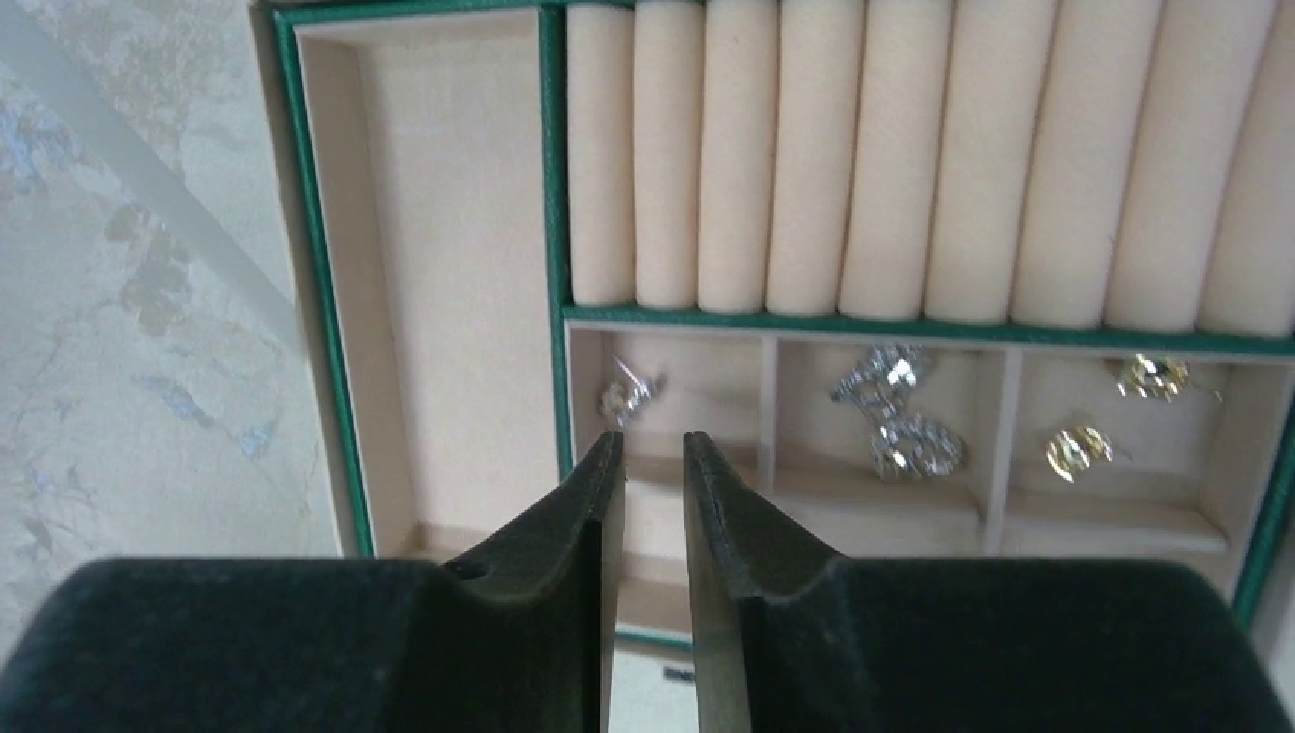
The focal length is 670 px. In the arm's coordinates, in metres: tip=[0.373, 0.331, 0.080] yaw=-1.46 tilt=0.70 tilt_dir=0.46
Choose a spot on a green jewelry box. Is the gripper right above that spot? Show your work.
Green jewelry box: at (416, 84)
Where the gripper would land: (678, 415)
Offset right in the image ≈ -0.067 m
Offset up in the image ≈ 0.082 m
Image right, in the arm's axes = (cos(yaw), sin(yaw)) = (cos(-1.46), sin(-1.46)) = (0.111, -0.994)
Image up, in the arm's axes = (-sin(yaw), cos(yaw)) = (0.994, 0.111)
Move = offset right · image right + offset up · image up = -0.067 · (0.111, -0.994) + 0.082 · (0.994, 0.111) = (0.074, 0.076) m
New position = tip + move = (0.373, 0.331) + (0.074, 0.076) = (0.447, 0.407) m
Length of the move = √(0.074² + 0.076²) = 0.106 m
Lined up (within 0.02 m)? 0.106 ≥ 0.02, so no
